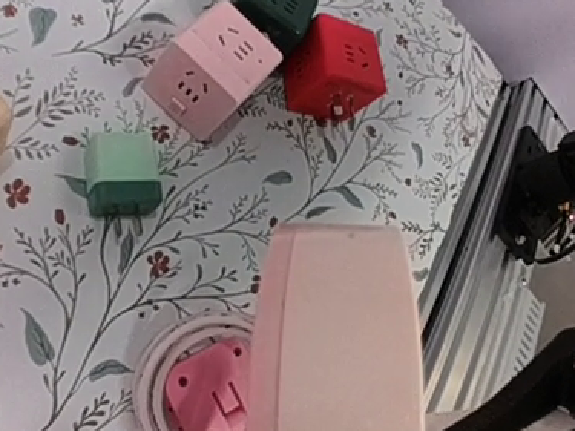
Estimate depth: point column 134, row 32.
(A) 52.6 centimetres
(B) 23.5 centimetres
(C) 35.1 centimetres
(C)
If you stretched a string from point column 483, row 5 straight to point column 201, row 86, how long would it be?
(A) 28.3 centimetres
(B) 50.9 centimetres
(B)
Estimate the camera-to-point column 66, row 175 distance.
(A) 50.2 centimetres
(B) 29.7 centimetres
(B)
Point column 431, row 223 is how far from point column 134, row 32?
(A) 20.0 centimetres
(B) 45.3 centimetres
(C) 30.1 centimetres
(C)
